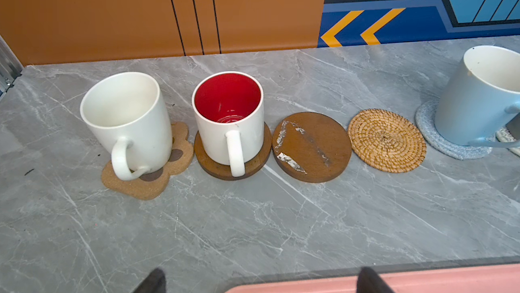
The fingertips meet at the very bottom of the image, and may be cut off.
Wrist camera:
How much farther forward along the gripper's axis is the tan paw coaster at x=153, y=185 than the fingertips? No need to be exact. 9 inches
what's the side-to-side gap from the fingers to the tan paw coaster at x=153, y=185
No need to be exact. 5 inches left
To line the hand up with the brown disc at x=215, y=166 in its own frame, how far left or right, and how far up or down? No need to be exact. 2 inches left and 4 inches down
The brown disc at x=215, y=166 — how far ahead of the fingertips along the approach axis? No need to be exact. 9 inches
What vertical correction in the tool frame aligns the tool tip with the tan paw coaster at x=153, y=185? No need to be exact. 5 inches down
